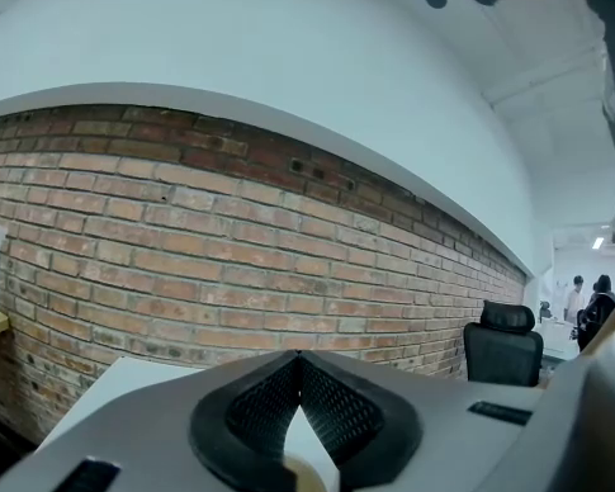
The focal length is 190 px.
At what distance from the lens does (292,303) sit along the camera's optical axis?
52.9cm

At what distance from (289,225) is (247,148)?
252mm

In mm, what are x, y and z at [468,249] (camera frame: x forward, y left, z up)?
(931, -939, -6)

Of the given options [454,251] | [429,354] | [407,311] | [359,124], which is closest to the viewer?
[359,124]

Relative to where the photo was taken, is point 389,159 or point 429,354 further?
point 429,354

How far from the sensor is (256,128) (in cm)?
51.4

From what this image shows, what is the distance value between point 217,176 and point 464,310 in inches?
53.65

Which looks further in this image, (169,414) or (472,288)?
(472,288)

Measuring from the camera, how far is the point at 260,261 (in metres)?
0.50

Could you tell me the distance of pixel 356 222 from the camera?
0.63 meters

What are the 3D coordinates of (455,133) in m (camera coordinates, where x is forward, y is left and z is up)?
(0.717, -0.706, 0.544)

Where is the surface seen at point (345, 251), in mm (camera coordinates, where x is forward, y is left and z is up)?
(605, -122, -18)

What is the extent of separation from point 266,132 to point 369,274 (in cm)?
56.4

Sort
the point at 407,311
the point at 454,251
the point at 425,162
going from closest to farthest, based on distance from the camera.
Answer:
the point at 425,162, the point at 407,311, the point at 454,251

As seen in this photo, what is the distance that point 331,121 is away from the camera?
1.465ft

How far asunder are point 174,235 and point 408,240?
802mm

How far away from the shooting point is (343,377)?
7.0 centimetres

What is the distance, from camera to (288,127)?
46.0 cm

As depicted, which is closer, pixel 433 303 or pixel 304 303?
pixel 304 303

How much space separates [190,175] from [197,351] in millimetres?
471

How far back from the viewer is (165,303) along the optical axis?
1.320 ft

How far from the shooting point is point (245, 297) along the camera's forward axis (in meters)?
0.48

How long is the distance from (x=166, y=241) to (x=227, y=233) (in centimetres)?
15.8
